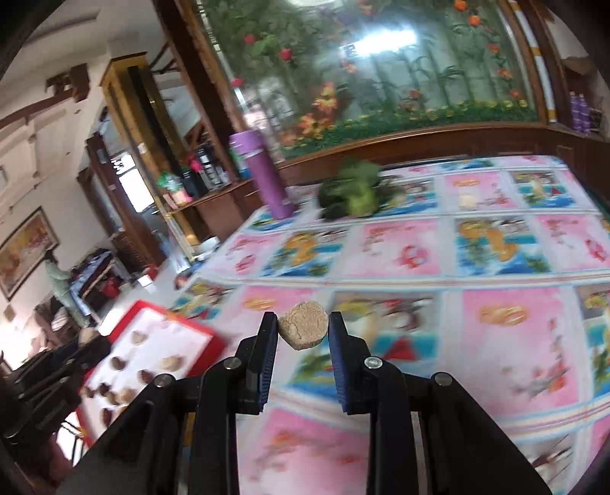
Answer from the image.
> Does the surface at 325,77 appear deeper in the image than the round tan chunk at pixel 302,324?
yes
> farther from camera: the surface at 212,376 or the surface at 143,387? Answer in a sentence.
Between the surface at 143,387 and the surface at 212,376, the one that lies farther from the camera is the surface at 143,387.
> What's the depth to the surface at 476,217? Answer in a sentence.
Judging by eye, the surface at 476,217 is 272 millimeters from the camera.
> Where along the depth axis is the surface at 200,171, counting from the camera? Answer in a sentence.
Seen from the camera, the surface at 200,171 lies at a depth of 1646 millimeters.
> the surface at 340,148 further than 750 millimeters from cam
yes
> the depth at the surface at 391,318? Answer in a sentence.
Measured from the camera, the surface at 391,318 is 211 millimeters away.
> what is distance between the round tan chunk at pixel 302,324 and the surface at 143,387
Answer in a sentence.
A string stretched from the round tan chunk at pixel 302,324 to the surface at 143,387 would measure 280 millimeters.
